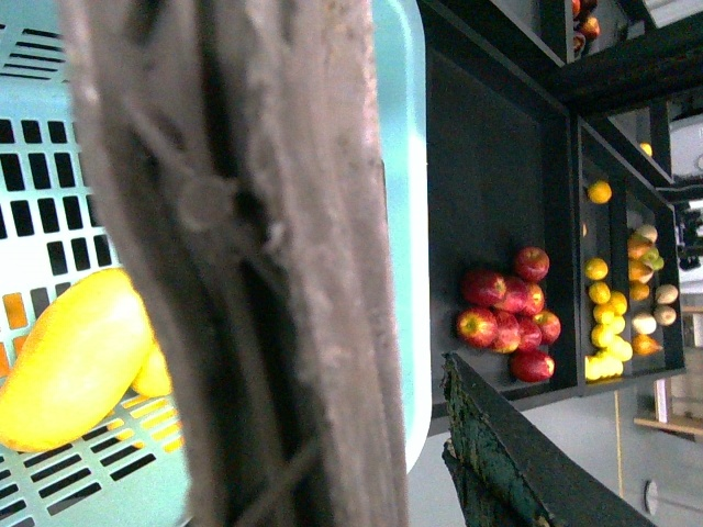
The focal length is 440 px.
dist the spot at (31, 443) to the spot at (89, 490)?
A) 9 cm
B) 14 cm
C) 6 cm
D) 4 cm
D

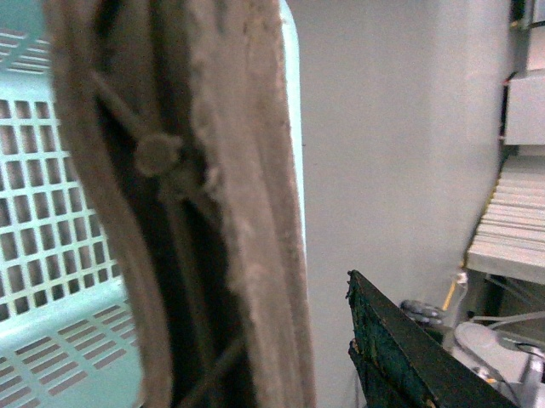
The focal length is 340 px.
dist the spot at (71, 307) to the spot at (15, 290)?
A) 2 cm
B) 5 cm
B

